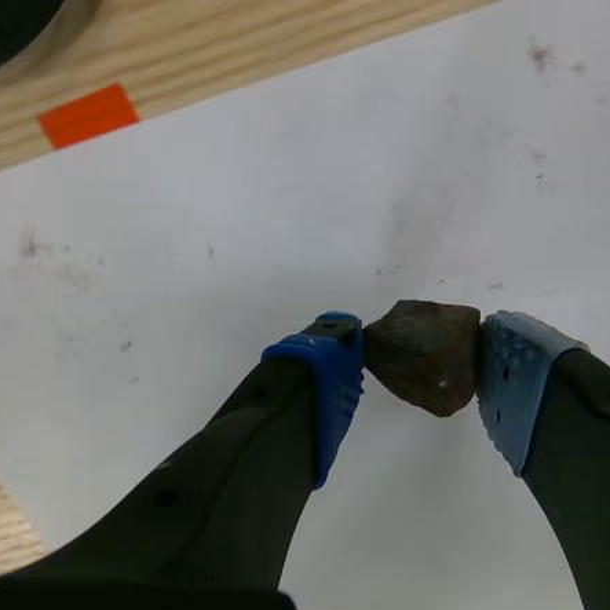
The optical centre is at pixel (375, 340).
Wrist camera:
If the camera's axes are x right, y down, z forward, what are the coordinates of the brown-grey rock relative to the camera, in meters?
(0.010, 0.002, 0.122)

